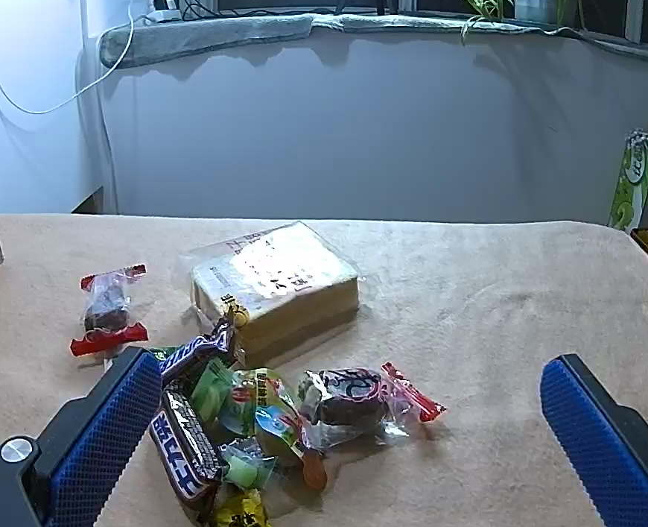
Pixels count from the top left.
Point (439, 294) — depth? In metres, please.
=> 0.350 m
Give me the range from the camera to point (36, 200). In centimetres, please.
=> 68.2 cm
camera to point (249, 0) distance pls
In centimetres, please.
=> 138.4 cm
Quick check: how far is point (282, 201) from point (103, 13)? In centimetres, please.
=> 56.6 cm
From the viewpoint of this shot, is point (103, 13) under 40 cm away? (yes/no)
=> no
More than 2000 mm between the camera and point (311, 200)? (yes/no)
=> no
